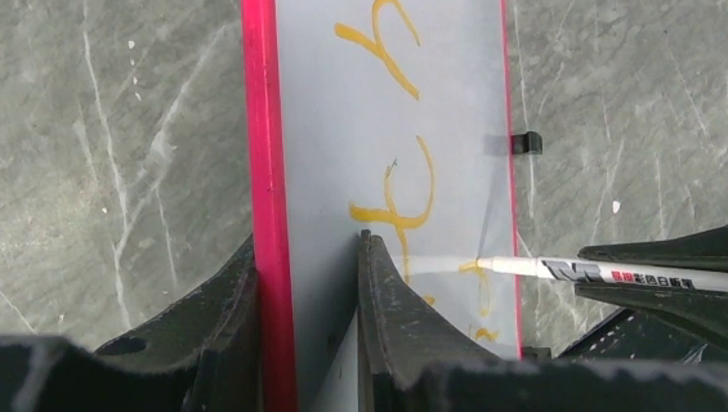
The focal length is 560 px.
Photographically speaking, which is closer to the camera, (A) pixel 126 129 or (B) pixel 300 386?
(B) pixel 300 386

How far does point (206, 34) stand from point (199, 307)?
266 mm

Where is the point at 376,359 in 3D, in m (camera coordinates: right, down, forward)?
(0.002, 0.021, 0.076)

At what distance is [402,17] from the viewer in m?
0.189

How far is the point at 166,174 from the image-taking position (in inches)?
12.44

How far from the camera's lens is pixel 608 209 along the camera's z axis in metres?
0.440

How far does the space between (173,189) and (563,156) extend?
0.925ft

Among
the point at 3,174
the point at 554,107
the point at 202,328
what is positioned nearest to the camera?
the point at 202,328

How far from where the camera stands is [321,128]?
5.15 inches

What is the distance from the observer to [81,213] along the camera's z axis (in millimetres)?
300

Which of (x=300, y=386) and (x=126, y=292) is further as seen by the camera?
(x=126, y=292)

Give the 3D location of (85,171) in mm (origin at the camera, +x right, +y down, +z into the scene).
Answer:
(-154, -19, 300)

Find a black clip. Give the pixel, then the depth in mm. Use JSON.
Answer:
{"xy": [526, 142], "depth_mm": 383}

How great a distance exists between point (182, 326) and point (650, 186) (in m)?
0.453

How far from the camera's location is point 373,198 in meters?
0.159

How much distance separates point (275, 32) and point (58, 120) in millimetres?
236

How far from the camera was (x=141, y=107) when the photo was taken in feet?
1.014

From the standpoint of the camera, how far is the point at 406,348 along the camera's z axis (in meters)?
0.079
